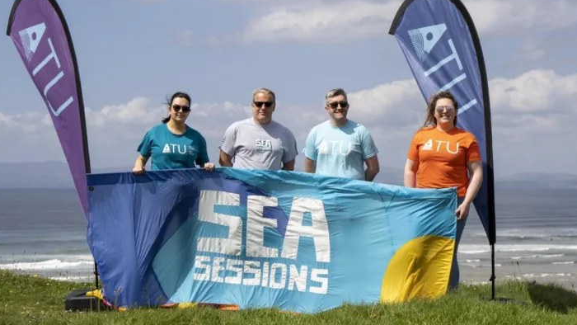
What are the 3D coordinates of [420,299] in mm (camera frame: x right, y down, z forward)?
(1245, 1292, 6270)

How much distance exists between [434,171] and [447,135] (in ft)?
1.24

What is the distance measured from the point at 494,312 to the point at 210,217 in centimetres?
285

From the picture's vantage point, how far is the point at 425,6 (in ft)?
25.8

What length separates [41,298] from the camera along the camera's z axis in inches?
322

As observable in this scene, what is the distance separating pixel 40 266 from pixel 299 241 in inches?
594

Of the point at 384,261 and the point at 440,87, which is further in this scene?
the point at 440,87

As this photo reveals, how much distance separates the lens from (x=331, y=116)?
22.1 feet

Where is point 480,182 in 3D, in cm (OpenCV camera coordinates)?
(185, 19, 640)

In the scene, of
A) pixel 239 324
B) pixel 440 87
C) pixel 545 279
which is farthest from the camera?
pixel 545 279

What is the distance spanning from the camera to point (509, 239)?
33022 mm

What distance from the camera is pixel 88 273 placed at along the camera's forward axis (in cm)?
1712

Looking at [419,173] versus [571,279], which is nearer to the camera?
[419,173]

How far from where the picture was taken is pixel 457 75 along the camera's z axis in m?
7.66

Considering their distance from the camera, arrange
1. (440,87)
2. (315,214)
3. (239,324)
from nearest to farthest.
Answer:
(239,324)
(315,214)
(440,87)

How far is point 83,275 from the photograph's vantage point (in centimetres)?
1645

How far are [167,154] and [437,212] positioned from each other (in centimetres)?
272

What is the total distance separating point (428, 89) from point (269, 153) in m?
2.21

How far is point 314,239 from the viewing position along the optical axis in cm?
653

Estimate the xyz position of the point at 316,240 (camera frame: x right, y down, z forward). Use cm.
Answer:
(28, 76, 652)

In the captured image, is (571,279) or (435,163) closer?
(435,163)

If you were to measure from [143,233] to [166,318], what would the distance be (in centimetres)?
130

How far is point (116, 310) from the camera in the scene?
21.5 ft
